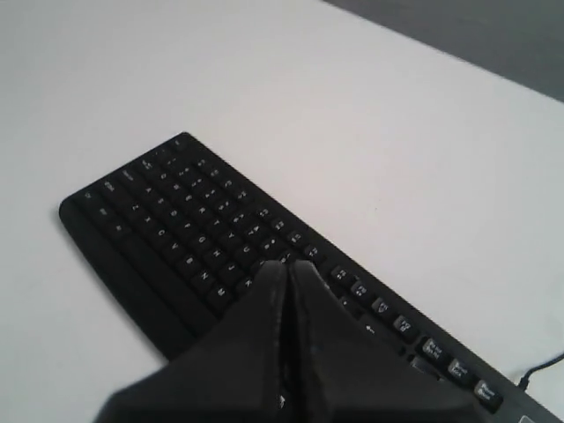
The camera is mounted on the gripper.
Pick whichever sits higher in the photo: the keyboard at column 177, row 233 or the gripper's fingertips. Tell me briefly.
In the photo, the keyboard at column 177, row 233 appears higher than the gripper's fingertips.
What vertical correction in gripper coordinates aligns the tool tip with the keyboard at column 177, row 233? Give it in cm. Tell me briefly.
Go 8.1cm down.
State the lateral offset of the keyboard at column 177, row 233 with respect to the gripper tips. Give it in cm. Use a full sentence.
Compared with the fingertips, the keyboard sits off to the side by 8.4cm left.
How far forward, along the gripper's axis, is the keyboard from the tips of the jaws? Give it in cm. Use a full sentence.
Counting only the direction the gripper points, the keyboard is ahead of the jaw tips by 22.4cm.
